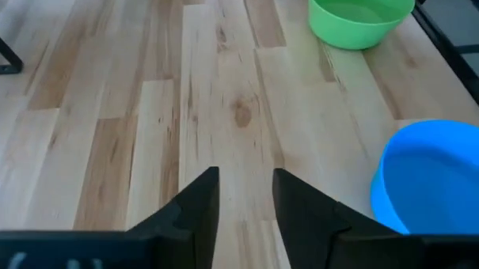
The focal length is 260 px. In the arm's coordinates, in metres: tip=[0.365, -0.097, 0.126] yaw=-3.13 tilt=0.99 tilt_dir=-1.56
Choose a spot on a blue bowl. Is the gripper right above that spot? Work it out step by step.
Blue bowl: pixel (431, 178)
Spot straight below the gripper: (241, 250)
Error right in the image ≈ 0.169 m
Error up in the image ≈ 0.056 m
Image right, in the arm's axes = (cos(yaw), sin(yaw)) = (cos(-3.13), sin(-3.13)) = (-1.000, -0.012)
Image up, in the arm's axes = (-sin(yaw), cos(yaw)) = (0.012, -1.000)
Move = error right × image right + error up × image up = 0.169 × (-1.000, -0.012) + 0.056 × (0.012, -1.000) = (-0.168, -0.058) m
Target = tip + move = (0.365, -0.097) + (-0.168, -0.058) = (0.197, -0.155) m
Length of the move = √((-0.168)² + (-0.058)²) = 0.178 m
Lined up (within 0.02 m)? 0.178 ≥ 0.02, so no
